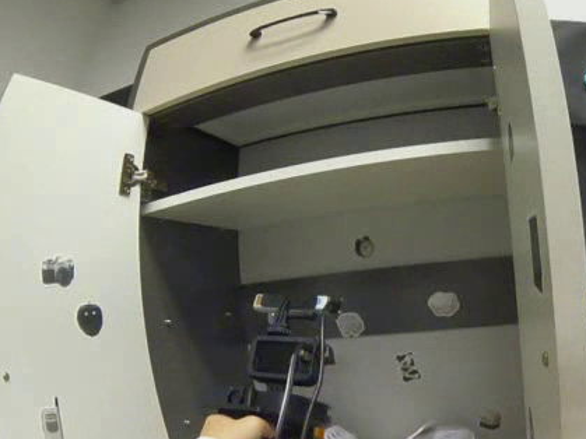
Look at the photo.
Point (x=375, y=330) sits six hundred eighty-nine millimetres from the camera.
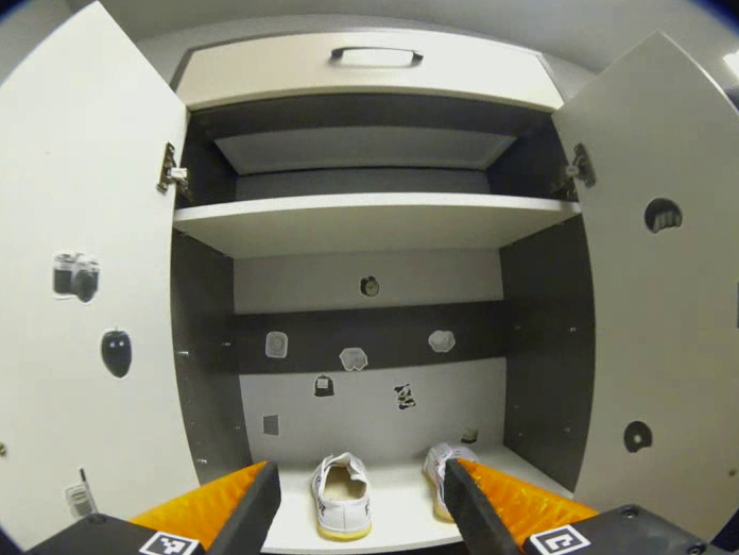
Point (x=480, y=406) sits five hundred seventy millimetres from the camera.
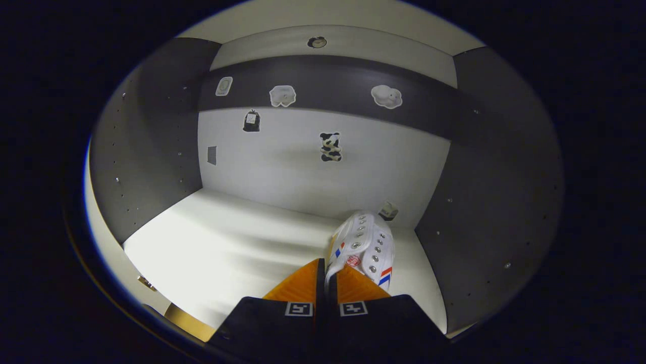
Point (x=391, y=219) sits two hundred eighty millimetres from the camera.
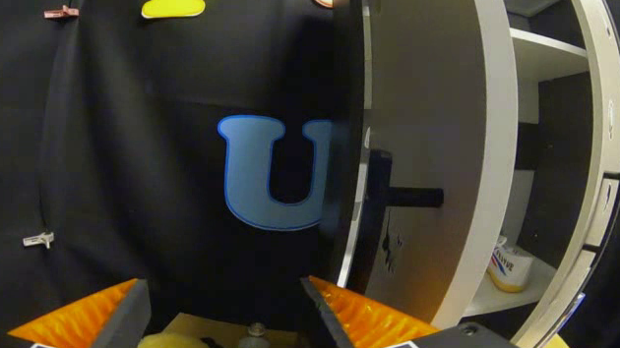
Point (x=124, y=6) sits six hundred twenty-one millimetres from the camera.
